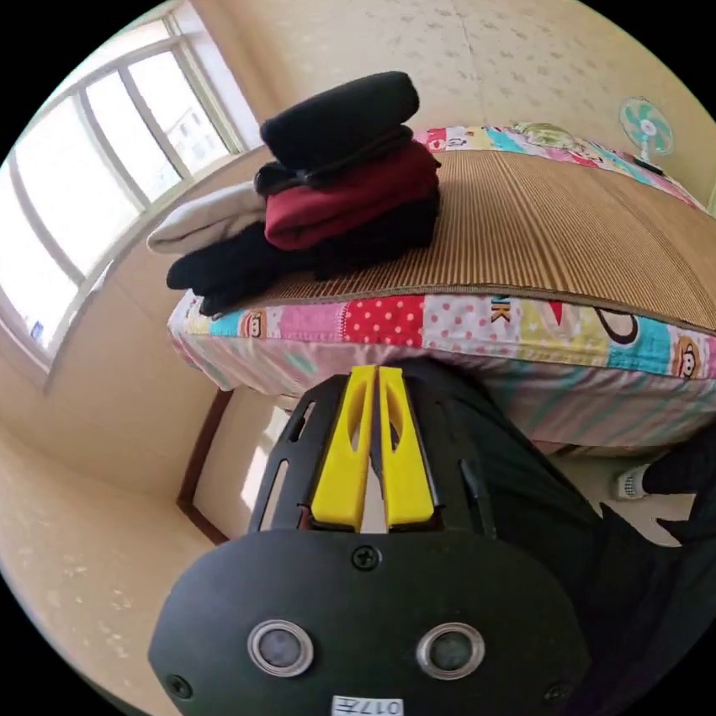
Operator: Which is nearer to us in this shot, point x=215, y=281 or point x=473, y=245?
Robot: Point x=473, y=245.
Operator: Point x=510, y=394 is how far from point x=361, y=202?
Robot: 36.6 cm.
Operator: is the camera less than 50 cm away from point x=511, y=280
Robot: Yes.
